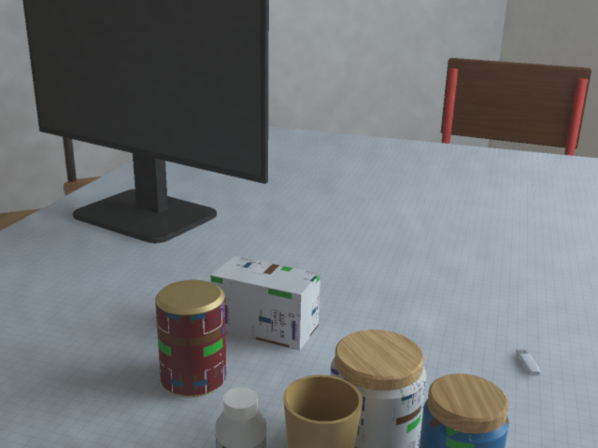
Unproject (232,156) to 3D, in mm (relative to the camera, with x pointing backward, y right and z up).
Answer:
(-1063, -105, 106)

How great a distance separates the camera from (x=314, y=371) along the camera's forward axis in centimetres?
78.9

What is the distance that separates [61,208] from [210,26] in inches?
18.65

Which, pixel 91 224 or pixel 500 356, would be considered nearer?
pixel 500 356

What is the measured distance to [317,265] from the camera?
104.9 cm

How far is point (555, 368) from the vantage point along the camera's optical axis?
0.806m

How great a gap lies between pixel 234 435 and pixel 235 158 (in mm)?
560

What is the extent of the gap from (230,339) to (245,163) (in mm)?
315

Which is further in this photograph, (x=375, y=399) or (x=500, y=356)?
(x=500, y=356)

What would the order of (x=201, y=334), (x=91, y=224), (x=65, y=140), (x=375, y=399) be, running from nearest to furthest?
(x=375, y=399) → (x=201, y=334) → (x=91, y=224) → (x=65, y=140)

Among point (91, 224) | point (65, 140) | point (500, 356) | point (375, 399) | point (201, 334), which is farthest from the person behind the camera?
point (65, 140)

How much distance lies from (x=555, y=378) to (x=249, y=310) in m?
0.367

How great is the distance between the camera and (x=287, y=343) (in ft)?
2.724

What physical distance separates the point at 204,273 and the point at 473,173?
0.740 metres

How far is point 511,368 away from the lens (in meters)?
0.804

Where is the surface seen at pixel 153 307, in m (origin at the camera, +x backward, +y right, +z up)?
(-0.917, -0.197, -0.113)

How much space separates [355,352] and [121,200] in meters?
0.764

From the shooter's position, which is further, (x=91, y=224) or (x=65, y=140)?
(x=65, y=140)

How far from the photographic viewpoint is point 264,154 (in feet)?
3.371

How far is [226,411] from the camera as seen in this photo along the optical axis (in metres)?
0.583

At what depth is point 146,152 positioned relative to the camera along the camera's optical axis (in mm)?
1164

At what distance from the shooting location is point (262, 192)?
135.2cm

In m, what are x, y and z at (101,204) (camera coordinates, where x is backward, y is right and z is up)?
(-1.243, -0.364, 0.035)
